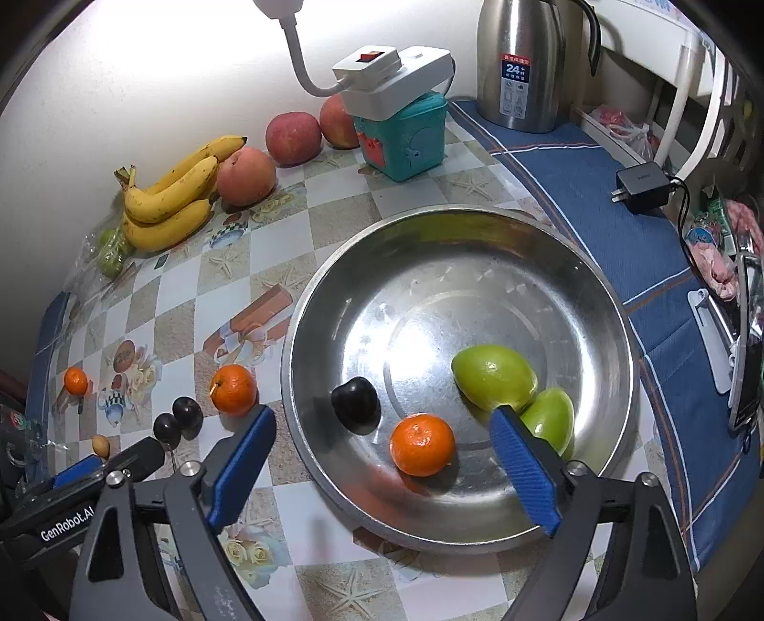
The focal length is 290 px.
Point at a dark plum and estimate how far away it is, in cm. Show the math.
Position in the image: (355, 404)
Opposite edges: (337, 419), (378, 396)
Span in the image = √((378 − 337)² + (419 − 396)²) = 47 px
True span ≈ 3.0 cm
Distance from the camera = focal length × true span ÷ span in the image = 290 × 3.0 ÷ 47 = 18.5 cm
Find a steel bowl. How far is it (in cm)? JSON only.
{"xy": [362, 267], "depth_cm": 21.3}
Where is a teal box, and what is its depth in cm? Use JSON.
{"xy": [406, 136], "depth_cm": 22.6}
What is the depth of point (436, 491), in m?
0.158
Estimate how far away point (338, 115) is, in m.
0.278
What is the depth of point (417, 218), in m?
0.209
